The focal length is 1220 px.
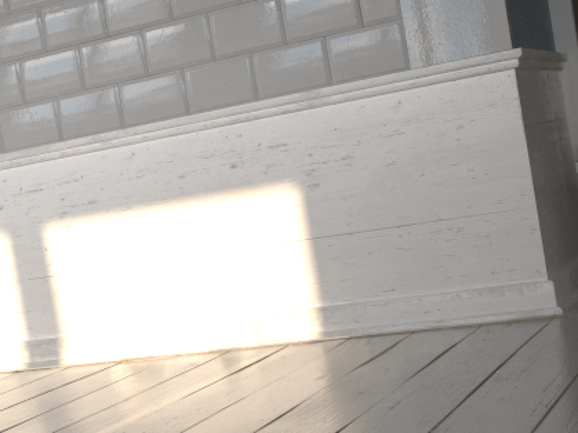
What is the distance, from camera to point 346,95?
9.52 feet

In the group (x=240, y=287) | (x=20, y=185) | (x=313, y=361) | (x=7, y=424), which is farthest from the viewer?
(x=20, y=185)

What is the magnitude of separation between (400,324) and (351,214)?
0.29 meters

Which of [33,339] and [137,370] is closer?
[137,370]

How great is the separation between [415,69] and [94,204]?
0.94 m

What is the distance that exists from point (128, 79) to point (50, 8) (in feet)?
0.97

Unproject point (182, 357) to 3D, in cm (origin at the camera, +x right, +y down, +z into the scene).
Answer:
(-27, 35, 304)

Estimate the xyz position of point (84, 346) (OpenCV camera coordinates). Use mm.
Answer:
(-549, 351, 3244)

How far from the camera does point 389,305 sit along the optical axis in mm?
2913

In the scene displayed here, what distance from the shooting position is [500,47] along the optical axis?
108 inches

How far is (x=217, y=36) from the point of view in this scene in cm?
300

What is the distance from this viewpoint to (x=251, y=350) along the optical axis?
9.75 ft

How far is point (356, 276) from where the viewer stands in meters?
2.95

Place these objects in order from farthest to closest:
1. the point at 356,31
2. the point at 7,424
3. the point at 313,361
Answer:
the point at 356,31 > the point at 313,361 > the point at 7,424

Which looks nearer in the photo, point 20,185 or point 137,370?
point 137,370

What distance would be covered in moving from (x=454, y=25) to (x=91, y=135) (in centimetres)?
98

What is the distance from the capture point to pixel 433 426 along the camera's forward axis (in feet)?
6.06

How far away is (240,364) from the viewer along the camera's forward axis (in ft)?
9.10

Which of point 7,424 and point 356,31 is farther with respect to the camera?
point 356,31

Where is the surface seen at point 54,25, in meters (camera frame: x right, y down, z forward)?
(-0.61, -0.50, 3.17)

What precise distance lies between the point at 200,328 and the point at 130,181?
426 millimetres

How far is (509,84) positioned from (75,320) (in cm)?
130

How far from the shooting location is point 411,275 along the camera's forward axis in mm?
2901
